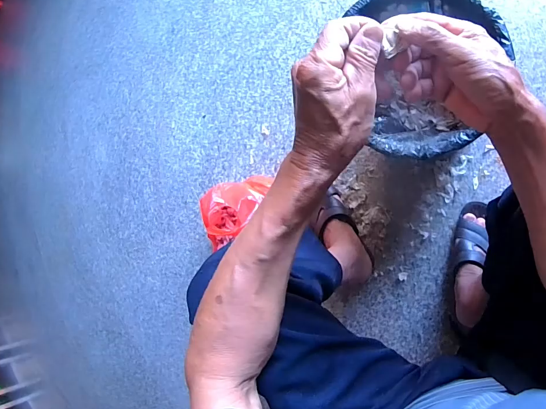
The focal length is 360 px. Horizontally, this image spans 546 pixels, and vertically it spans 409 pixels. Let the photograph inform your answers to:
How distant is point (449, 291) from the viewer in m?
0.658

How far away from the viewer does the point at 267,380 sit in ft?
1.202

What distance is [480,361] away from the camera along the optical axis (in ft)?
1.212

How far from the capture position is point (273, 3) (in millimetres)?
875

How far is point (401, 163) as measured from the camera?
28.02 inches

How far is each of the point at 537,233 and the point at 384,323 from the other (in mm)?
547

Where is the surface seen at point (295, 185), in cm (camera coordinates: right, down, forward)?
(1.7, -1.4, 27.3)

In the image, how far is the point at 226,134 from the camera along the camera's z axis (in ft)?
3.077

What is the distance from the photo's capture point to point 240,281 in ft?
0.942

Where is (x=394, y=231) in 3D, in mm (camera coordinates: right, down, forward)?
(255, 60, 729)

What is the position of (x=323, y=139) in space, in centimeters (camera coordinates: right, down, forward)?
(3.6, -4.7, 25.7)

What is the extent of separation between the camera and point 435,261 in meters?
0.688

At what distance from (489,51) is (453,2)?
302 millimetres

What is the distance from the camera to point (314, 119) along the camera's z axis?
0.252m

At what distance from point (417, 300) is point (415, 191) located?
238 millimetres

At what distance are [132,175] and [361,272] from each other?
2.720 ft
